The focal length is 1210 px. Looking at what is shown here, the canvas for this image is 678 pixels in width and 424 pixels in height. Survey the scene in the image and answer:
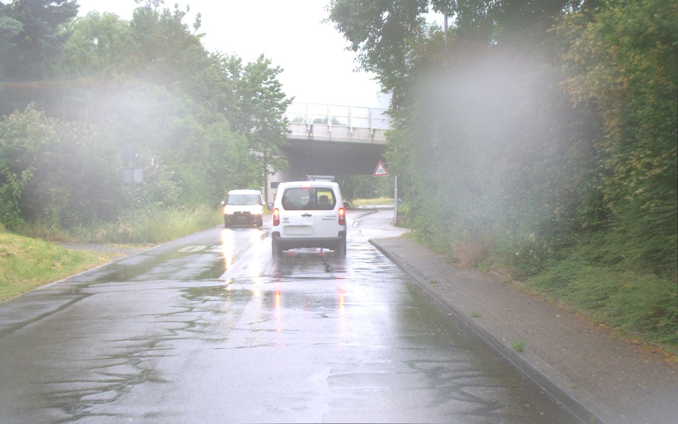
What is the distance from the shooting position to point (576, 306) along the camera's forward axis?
1426cm

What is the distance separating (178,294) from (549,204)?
19.2ft

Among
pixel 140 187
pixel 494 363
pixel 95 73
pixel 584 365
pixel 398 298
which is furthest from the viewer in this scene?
pixel 398 298

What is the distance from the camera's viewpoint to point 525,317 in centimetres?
1354

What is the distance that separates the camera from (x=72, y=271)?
24.7 meters

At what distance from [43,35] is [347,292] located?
65.5 feet

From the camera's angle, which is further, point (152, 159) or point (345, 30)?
point (152, 159)

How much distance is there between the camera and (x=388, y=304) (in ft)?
191

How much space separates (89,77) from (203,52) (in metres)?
25.2

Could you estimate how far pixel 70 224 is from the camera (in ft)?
119

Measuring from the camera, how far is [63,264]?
24.9m

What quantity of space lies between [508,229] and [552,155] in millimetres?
3042

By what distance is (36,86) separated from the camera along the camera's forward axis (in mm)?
43384

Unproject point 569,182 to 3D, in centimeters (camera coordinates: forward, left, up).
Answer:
(1684, -324, 34)

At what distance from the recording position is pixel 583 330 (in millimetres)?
12158

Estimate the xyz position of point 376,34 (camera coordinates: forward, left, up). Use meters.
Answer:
(22.06, -0.73, 3.13)

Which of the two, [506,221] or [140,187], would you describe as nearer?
[506,221]

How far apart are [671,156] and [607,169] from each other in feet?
10.9

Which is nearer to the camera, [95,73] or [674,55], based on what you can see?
[674,55]

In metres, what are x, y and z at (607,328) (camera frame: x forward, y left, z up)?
(11.95, -2.67, -1.19)

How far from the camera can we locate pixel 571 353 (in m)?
10.7

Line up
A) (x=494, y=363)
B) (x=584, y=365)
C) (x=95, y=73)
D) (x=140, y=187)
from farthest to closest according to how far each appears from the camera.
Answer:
(x=95, y=73), (x=140, y=187), (x=494, y=363), (x=584, y=365)

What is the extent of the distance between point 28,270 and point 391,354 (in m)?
12.8
